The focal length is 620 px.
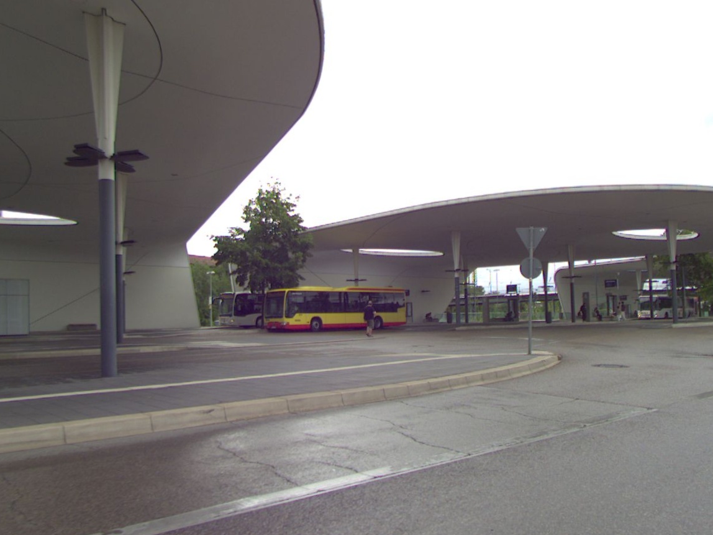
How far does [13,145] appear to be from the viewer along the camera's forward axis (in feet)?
67.8

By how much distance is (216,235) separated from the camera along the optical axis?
4364 centimetres

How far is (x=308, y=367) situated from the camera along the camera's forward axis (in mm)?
13019

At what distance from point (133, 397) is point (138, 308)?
42905 millimetres

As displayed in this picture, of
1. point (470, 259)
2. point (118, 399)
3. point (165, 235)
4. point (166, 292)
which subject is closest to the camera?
point (118, 399)

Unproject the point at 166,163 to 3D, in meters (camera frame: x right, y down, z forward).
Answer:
(-7.46, -3.91, 23.80)

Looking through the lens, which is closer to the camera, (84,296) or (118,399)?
(118,399)

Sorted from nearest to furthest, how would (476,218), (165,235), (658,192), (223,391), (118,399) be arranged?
(118,399) → (223,391) → (658,192) → (476,218) → (165,235)

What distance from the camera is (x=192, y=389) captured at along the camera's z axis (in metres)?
9.24

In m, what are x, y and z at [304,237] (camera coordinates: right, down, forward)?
(-3.72, -2.00, 42.81)

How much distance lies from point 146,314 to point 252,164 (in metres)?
27.2

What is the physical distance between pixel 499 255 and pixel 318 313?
1133 inches

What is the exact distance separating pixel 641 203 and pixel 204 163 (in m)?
26.3

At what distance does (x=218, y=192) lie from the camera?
3158 cm

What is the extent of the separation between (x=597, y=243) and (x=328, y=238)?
25555 millimetres

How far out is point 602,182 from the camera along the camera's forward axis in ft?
115

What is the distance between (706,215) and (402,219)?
20.1m

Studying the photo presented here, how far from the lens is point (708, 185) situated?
36089 mm

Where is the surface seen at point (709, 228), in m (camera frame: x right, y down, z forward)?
(28.52, -3.02, 52.23)

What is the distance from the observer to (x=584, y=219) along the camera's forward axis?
42.3 meters

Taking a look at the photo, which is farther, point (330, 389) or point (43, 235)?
point (43, 235)

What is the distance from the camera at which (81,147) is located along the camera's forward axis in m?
11.5

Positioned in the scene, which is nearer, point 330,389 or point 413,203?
point 330,389
